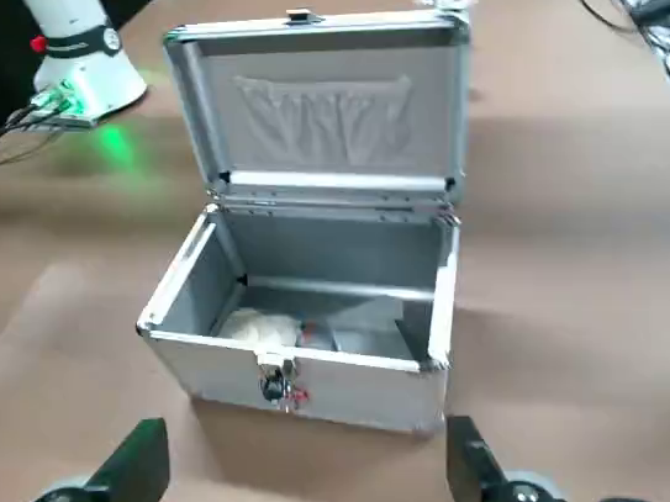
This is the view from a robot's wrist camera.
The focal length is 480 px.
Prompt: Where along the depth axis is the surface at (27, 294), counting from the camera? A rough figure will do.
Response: 608mm

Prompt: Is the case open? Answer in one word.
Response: Yes

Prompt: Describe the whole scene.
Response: An open silver-gray case with metal edges sits on a brown surface, with a whitish item and a few other things inside. Two dark gripper fingers show at the bottom edge. At the upper left is the white base of a device with cables and a green light.

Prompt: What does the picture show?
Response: It shows an open silver-gray case on a brown surface, with dark gripper fingers in the foreground and a white device base in the background.

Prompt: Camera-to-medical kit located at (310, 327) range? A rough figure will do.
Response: 499mm

